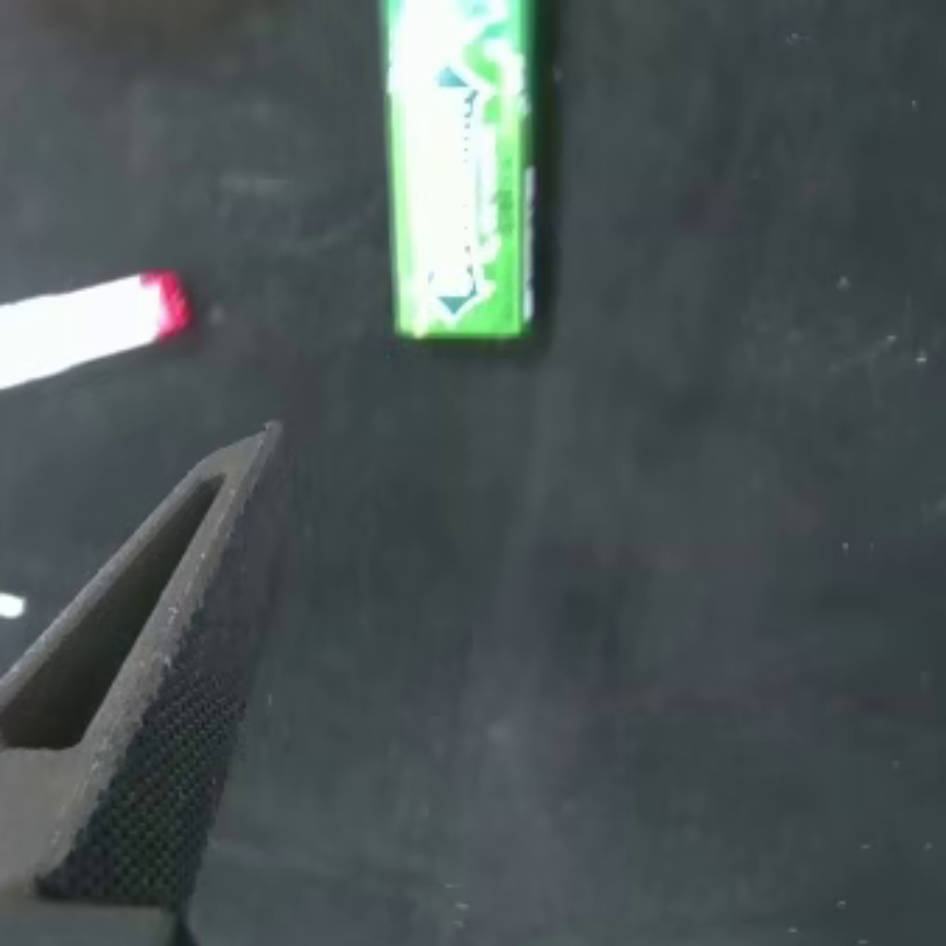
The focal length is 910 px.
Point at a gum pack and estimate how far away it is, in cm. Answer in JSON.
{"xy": [463, 172], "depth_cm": 18.7}
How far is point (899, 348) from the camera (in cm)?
21.5
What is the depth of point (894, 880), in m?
0.27
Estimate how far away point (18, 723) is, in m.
0.08
